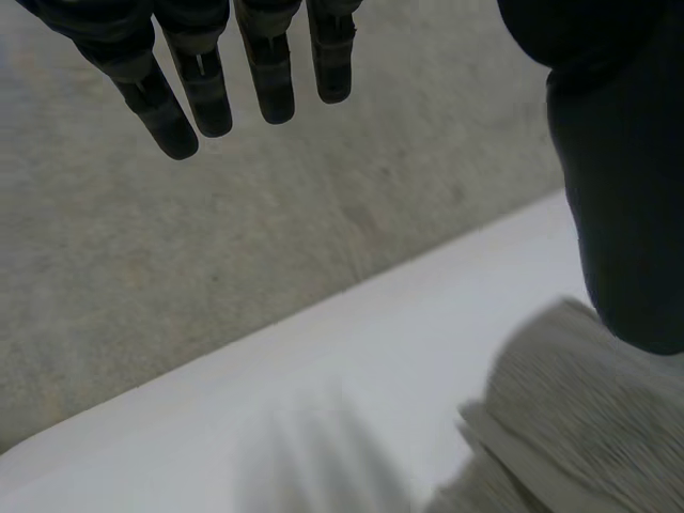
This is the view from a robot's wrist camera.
For pixel (449,214) and pixel (22,129), whose distance to the camera is larger?
A. pixel (449,214) B. pixel (22,129)
A.
Find the distance between pixel (0,397) and the camera.
A. 318 mm B. 550 mm
B.
From where this photo was taken, how far away is pixel (81,109)?
A. 543 mm B. 1153 mm C. 2448 mm D. 256 mm
A.
Farther one, pixel (52,268) or pixel (393,222)?
A. pixel (393,222) B. pixel (52,268)
A.
What's the depth to pixel (285,173)?
A. 627 mm B. 302 mm C. 70 mm D. 146 mm
A.
How far do you reckon pixel (449,214) is from pixel (52,268)?
A. 1012 mm B. 596 mm
B.
